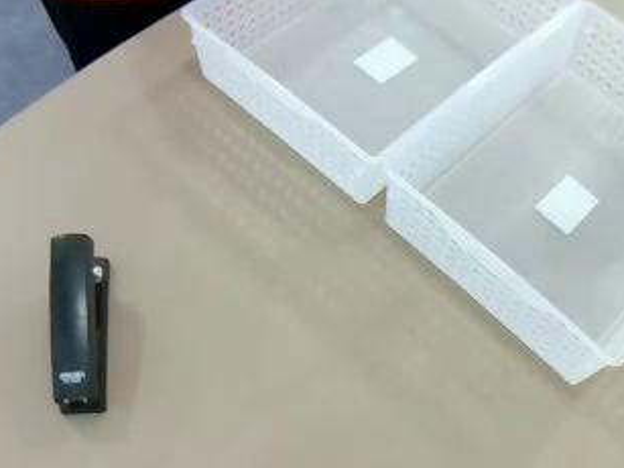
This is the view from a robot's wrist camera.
point-to-point distance point x=133, y=216–point x=41, y=393 (inches) = 6.1
Distance (point x=419, y=277, point x=533, y=9) (inches) = 11.9
farther from camera (point x=41, y=393 vs point x=301, y=210) = point x=301, y=210
sensor-to-point x=133, y=216 distance (inches) = 22.3
